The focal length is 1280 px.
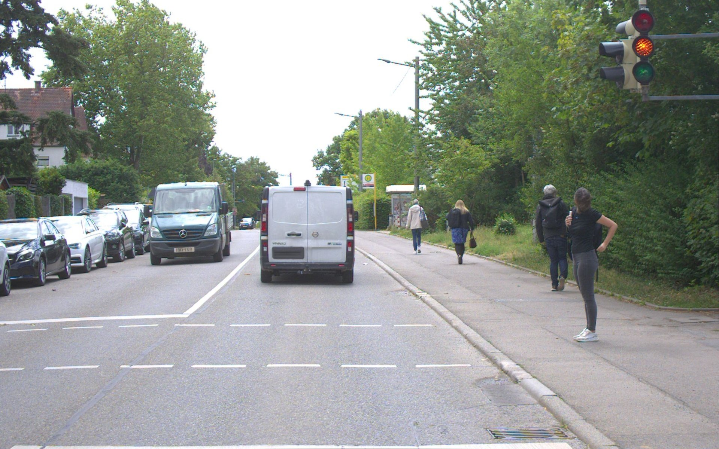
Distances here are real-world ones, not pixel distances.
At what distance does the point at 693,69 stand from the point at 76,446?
13277mm

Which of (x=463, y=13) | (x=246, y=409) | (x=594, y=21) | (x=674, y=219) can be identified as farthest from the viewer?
(x=463, y=13)

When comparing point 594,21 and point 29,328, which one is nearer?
point 29,328

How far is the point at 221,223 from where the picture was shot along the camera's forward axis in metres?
35.6

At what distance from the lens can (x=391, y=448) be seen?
8168 mm

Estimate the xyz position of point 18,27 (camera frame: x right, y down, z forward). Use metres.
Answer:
(-14.01, -7.90, 53.11)

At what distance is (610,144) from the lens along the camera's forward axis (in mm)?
26014

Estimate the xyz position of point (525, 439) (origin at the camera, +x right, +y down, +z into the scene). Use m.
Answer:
(1.11, 1.45, 8.52)

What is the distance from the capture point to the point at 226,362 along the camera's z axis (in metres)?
12.5

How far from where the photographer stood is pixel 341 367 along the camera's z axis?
40.3 feet

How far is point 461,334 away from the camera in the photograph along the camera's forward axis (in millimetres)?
15316

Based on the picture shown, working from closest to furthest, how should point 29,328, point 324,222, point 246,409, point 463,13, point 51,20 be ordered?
point 246,409 < point 29,328 < point 324,222 < point 51,20 < point 463,13

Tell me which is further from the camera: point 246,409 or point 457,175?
point 457,175

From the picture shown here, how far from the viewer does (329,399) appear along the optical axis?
10193 mm

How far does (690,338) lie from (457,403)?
16.4 feet

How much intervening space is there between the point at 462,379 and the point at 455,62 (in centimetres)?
5424

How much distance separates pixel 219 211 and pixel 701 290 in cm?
1881

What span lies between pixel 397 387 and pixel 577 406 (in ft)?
6.44

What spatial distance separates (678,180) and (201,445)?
14695 millimetres

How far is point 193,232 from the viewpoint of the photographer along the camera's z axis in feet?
116

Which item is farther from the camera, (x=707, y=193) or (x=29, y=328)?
(x=707, y=193)

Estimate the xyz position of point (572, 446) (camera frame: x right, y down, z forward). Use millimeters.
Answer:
(1365, 1430, 8126)

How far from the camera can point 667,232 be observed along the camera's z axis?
66.7 ft
